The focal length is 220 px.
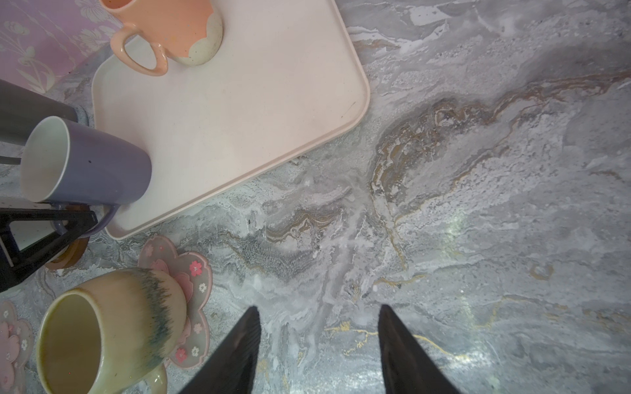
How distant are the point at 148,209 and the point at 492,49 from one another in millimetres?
420

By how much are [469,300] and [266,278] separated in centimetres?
18.6

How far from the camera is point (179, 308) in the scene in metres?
0.23

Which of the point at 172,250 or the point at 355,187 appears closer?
the point at 355,187

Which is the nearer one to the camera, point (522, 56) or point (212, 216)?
point (522, 56)

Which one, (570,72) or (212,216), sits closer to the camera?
(570,72)

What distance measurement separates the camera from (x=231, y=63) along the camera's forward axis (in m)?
0.28

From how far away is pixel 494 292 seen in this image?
0.18m

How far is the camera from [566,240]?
0.546 feet

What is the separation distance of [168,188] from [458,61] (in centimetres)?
35.4

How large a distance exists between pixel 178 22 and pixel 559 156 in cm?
37.3

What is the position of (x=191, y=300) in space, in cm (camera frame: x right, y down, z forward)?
(-14.7, 12.0, 26.0)

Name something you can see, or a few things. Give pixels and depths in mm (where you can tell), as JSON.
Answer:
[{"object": "lavender mug", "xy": [102, 164], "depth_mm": 244}, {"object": "flower coaster", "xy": [10, 340]}]

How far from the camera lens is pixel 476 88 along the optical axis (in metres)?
0.20

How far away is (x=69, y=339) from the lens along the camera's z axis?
0.21 metres

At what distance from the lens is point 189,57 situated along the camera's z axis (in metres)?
0.27

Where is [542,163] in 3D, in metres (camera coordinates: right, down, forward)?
(0.179, -0.021, 0.177)

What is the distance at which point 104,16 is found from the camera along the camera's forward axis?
0.37 m
